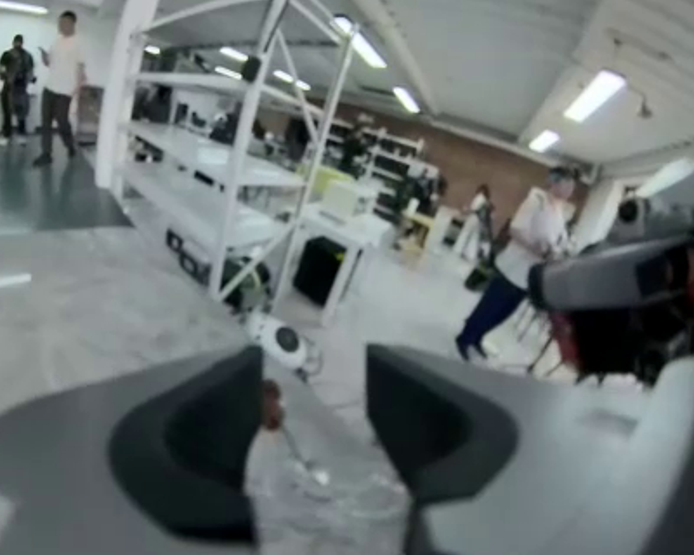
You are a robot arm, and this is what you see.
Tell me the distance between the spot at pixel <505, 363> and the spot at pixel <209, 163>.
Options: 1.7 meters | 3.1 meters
3.1 meters
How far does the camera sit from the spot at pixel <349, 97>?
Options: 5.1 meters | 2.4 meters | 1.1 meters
5.1 meters
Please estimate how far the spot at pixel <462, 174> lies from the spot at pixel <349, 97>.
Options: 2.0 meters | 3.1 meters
3.1 meters
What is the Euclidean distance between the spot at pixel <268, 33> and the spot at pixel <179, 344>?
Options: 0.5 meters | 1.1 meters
1.1 meters
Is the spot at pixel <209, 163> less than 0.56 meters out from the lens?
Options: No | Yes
No
